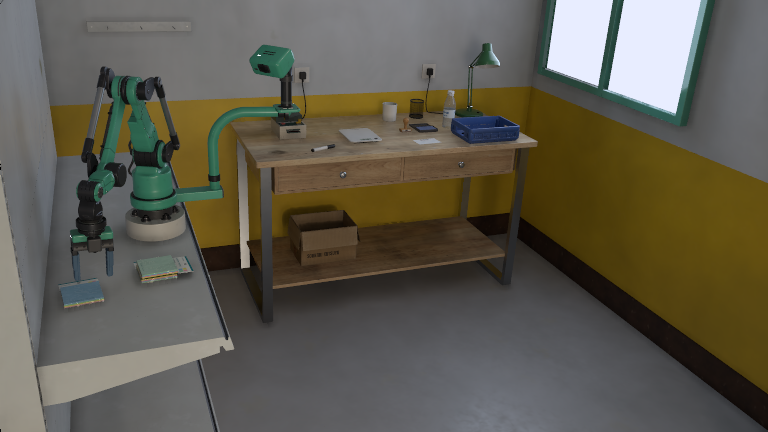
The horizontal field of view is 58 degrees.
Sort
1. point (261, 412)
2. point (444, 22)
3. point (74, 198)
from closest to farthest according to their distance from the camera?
point (74, 198) < point (261, 412) < point (444, 22)

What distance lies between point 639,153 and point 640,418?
1313 millimetres

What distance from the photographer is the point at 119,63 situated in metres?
3.408

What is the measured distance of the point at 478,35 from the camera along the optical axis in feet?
13.365

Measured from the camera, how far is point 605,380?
3.228 meters

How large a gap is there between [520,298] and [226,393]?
173.1cm

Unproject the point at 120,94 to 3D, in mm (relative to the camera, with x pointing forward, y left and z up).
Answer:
(1514, 575, 265)

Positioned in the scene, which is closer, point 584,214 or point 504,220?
point 584,214

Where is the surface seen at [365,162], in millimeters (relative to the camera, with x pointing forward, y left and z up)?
(3404, 91, 262)

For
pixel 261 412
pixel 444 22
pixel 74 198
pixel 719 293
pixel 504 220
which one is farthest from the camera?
pixel 504 220

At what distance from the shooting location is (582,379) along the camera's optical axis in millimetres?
3226

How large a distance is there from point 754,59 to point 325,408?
229.2 centimetres

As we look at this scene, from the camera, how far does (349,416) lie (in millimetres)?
2904

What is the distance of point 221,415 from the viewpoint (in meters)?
2.869

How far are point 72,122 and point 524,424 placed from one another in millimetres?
2568

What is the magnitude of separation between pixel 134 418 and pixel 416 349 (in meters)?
1.825

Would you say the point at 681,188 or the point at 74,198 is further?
the point at 681,188

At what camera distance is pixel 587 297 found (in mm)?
3950

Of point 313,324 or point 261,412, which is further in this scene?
point 313,324

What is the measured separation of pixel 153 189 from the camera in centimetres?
168.3

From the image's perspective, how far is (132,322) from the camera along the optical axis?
4.503 ft

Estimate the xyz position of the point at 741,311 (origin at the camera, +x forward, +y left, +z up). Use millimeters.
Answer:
(3030, -1561, -417)

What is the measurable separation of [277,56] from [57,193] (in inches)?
31.57
